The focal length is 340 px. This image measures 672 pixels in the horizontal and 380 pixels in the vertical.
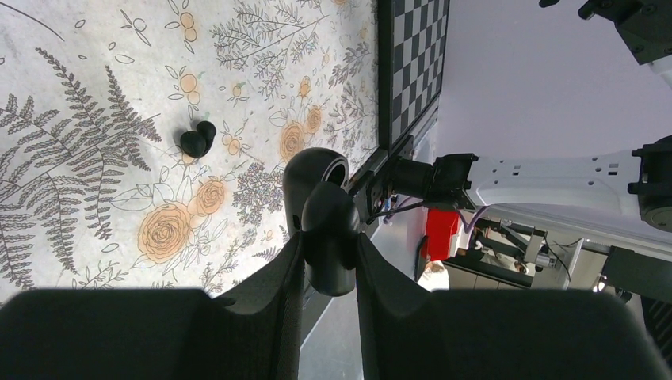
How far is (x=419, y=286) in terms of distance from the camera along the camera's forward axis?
8.7 centimetres

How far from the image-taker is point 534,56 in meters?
0.673

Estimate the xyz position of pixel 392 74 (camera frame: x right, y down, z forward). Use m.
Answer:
(0.076, -0.164, 0.468)

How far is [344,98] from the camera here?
1.324 feet

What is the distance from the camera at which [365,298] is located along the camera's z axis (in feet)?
0.326

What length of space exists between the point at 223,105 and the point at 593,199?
424 mm

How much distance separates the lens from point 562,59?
654 millimetres

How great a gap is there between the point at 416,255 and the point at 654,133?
0.590 metres

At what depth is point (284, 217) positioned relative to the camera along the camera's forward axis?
348 millimetres

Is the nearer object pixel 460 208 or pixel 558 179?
pixel 558 179

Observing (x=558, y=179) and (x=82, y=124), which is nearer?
(x=82, y=124)

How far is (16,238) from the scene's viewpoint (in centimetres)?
15.6

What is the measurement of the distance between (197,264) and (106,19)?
0.168 meters

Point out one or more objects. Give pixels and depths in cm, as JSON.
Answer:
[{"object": "charging case", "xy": [315, 176], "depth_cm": 13.9}]

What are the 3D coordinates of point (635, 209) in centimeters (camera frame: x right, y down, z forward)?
(33.2, 1.8, 37.6)

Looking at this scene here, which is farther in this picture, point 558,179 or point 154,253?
point 558,179

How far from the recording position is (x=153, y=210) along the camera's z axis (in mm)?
215

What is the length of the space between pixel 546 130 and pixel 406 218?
1.191ft
